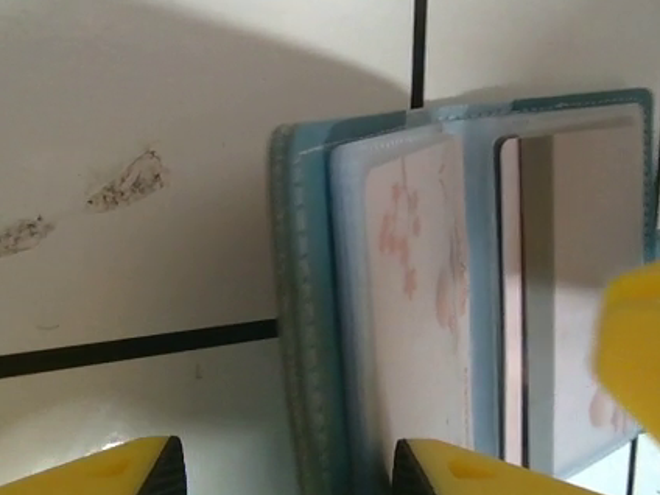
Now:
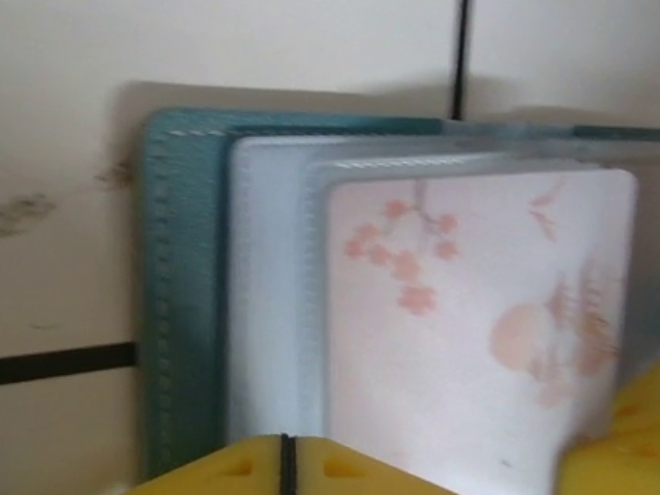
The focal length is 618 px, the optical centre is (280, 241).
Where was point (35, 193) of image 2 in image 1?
[36, 217]
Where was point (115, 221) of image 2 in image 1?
[105, 238]
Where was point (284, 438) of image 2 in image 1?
on the gripper
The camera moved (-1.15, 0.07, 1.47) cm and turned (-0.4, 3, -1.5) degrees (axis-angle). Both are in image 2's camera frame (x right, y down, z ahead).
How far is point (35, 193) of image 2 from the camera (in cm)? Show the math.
Same point in image 1: (36, 217)
Lens distortion: small
With the camera's turn undone = (36, 217) rotated by (0.4, -3, 1.5) degrees = (-2, 205)
Disparity in x = -2 − 35 = -37 px
Pixels from centre = -2 − 280 = -282 px
Depth = (focal length × move right − pixels from centre × move ahead) / disparity = (618 × (-1.15) − (-282) × 1.47) / (-37) = (-710.7 − (-414.54)) / (-37) = -296.16 / (-37) = 8.0 cm
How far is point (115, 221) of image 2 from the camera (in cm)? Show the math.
Same point in image 1: (105, 238)
Lens distortion: small
With the camera's turn undone = (105, 238) rotated by (0.4, -3, 1.5) degrees = (70, 229)
Disparity in x = 70 − 115 = -45 px
Pixels from centre = 70 − 280 = -210 px
Depth = (focal length × move right − pixels from centre × move ahead) / disparity = (618 × (-1.15) − (-210) × 1.47) / (-45) = (-710.7 − (-308.7)) / (-45) = -402 / (-45) = 8.9 cm
